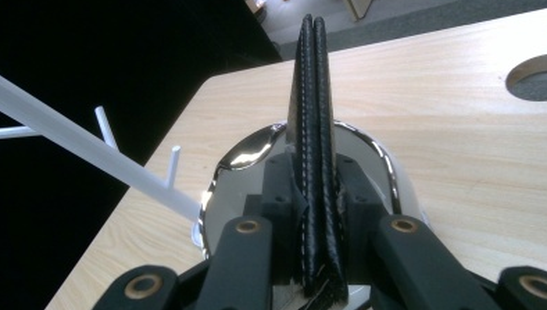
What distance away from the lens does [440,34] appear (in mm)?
315

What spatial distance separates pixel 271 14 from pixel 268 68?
1.987 m

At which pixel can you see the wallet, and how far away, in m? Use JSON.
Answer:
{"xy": [313, 116], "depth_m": 0.105}

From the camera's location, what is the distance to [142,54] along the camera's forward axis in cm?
95.9

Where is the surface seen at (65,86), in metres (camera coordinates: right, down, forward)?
(-0.558, -0.183, 0.821)

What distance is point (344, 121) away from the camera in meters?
0.322

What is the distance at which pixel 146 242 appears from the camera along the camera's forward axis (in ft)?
1.306

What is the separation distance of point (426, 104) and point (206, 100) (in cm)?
37.1

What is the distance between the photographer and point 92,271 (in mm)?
435

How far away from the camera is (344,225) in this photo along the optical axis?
0.078 m

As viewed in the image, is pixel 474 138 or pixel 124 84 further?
pixel 124 84

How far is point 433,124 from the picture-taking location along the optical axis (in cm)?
25.9

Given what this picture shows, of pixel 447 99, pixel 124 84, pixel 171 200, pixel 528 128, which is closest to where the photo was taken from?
pixel 528 128

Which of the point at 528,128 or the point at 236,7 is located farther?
the point at 236,7

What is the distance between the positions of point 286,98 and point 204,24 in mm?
849

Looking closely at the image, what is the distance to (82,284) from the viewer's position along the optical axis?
1.411 ft

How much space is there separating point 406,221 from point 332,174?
25mm

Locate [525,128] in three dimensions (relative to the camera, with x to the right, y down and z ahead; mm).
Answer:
(185, -19, 215)
